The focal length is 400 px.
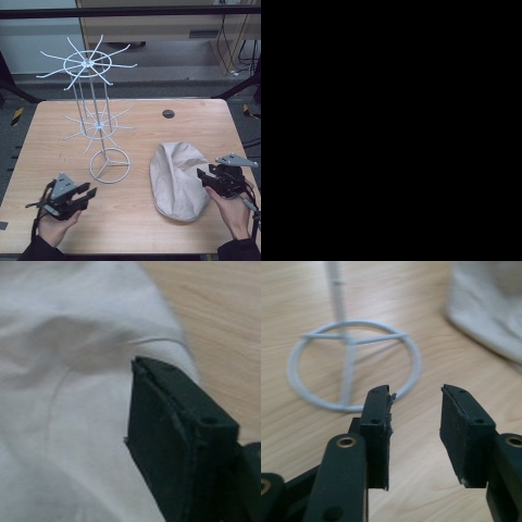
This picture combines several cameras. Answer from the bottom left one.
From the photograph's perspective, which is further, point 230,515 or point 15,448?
point 15,448

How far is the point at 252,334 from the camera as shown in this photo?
27.1 centimetres

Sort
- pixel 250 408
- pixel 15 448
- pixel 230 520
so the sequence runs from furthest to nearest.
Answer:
pixel 250 408
pixel 15 448
pixel 230 520

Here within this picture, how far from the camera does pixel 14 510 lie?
175 mm

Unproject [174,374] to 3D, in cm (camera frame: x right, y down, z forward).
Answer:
(1.0, -0.4, 9.8)

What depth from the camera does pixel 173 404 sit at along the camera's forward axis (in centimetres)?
8.6

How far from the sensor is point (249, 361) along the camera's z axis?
259 mm

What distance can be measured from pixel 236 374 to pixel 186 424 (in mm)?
181

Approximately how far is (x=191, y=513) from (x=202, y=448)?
0.01m

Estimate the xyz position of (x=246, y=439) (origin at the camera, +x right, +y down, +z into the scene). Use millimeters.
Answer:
(58, 24, 232)

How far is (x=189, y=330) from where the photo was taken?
0.27 metres

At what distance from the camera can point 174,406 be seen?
0.09m

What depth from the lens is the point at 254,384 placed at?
25.1 cm

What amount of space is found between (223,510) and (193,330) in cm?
19.6

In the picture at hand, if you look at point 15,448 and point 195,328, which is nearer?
point 15,448

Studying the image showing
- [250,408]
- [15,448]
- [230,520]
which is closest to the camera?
[230,520]

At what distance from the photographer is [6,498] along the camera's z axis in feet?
0.58

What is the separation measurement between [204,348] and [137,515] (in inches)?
4.48

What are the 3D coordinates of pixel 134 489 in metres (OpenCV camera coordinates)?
(0.001, 0.045, 0.194)

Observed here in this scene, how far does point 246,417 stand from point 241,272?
4.47 inches

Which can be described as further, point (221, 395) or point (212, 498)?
point (221, 395)

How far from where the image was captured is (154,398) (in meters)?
0.09

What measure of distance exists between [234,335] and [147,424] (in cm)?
18.6
